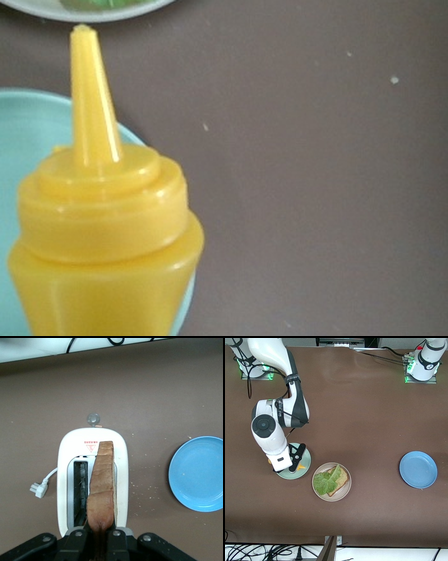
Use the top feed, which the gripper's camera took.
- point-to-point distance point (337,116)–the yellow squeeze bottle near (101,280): 25.6 cm
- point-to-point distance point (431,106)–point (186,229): 27.8 cm
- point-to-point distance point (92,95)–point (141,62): 19.7 cm
